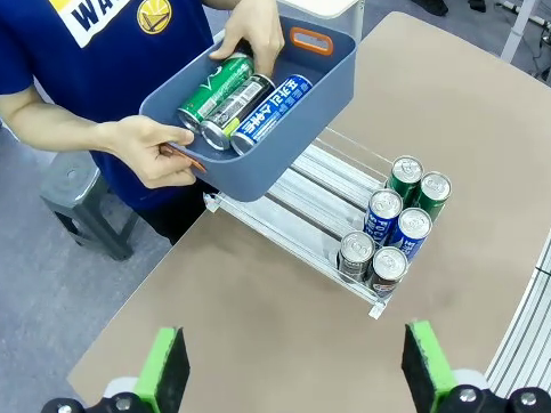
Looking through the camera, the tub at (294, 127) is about 20.0 in away.
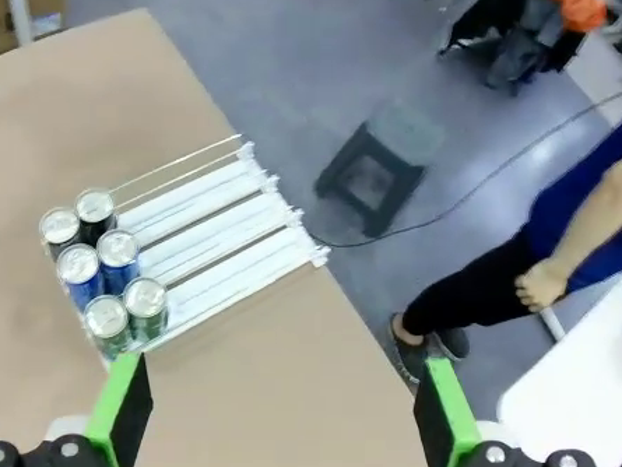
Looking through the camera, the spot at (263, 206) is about 32.8 in away.
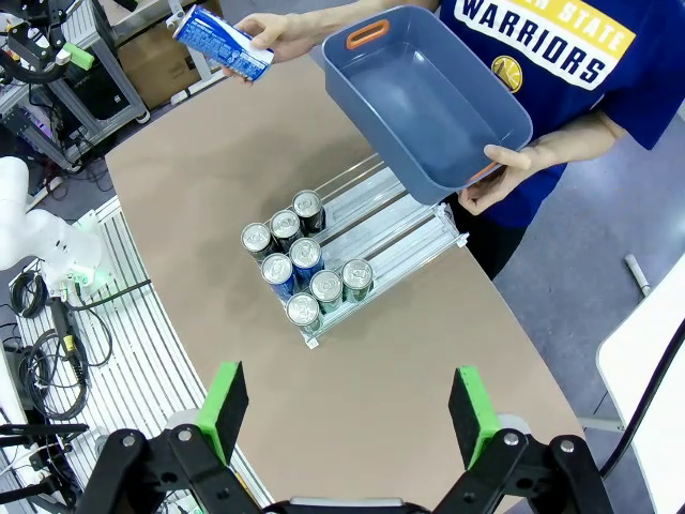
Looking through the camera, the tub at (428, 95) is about 22.2 in away.
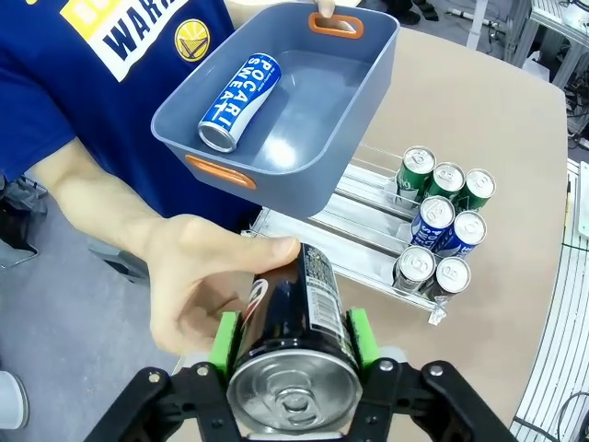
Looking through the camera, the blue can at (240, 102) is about 14.2 in away.
